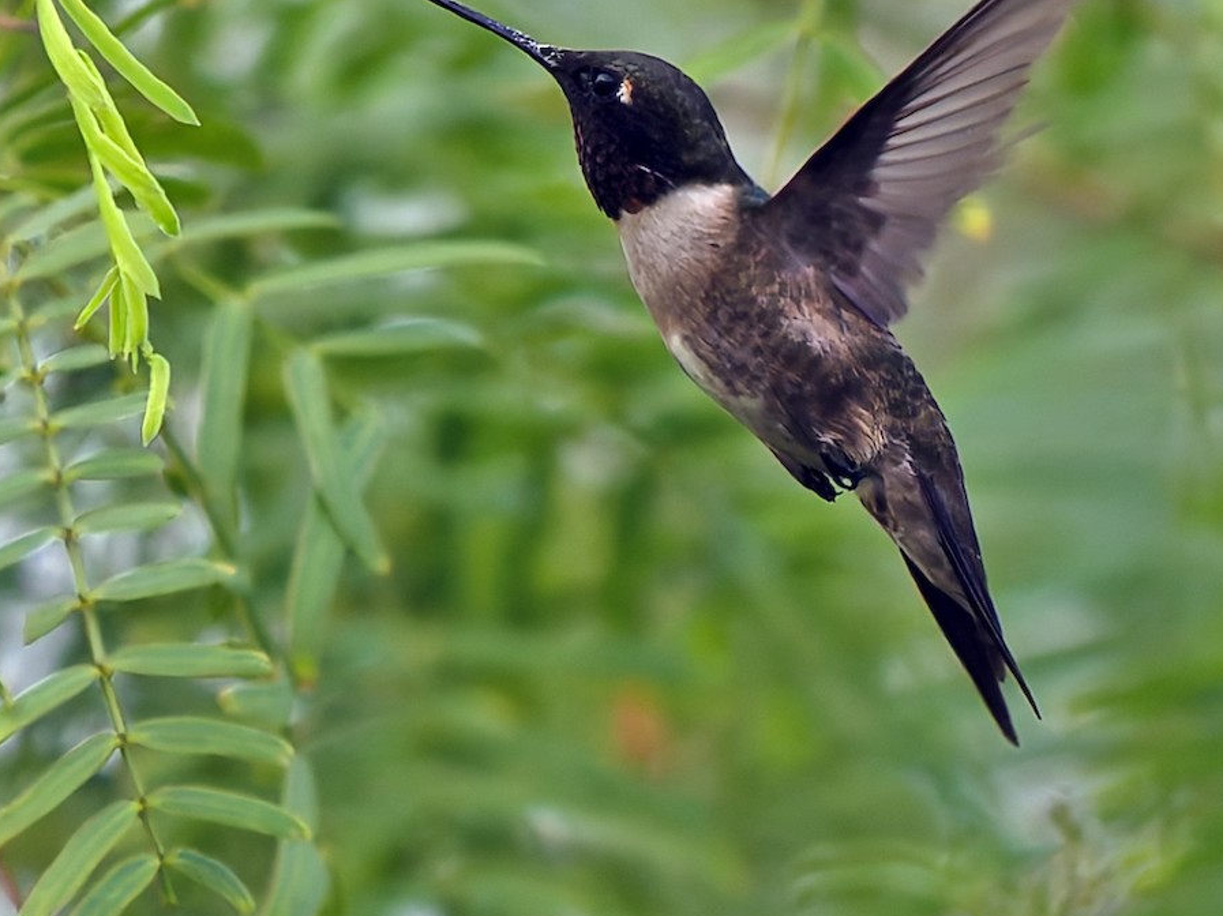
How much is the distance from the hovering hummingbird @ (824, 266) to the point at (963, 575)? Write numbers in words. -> thirty-five millimetres
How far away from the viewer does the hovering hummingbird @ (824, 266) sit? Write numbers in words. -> three hundred thirty-one millimetres
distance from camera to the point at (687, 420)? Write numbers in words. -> four hundred seven millimetres
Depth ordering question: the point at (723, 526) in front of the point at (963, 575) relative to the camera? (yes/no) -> no
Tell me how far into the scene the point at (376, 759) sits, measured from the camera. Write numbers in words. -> three hundred seventy-three millimetres
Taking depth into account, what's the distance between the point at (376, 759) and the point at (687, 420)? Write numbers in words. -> sixty-one millimetres
